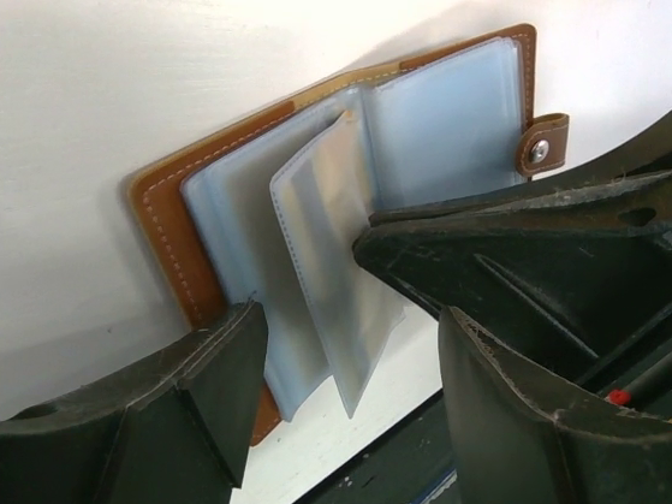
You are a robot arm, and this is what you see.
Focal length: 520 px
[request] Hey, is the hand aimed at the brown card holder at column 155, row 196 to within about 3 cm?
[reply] No.
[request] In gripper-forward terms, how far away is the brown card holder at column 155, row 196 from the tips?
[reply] The fingertips would draw even with the brown card holder at column 155, row 196 after a forward move of 1.2 cm.
